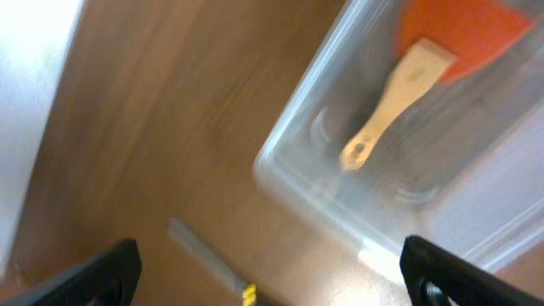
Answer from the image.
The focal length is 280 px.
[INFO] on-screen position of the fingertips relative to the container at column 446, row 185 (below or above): below
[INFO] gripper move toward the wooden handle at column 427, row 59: right: 14.0 cm, up: 3.9 cm, forward: 18.9 cm
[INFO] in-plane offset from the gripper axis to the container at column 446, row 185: right: 17.7 cm, down: 8.0 cm
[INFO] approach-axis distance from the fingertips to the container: 16.6 cm
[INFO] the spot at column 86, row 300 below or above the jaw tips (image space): below
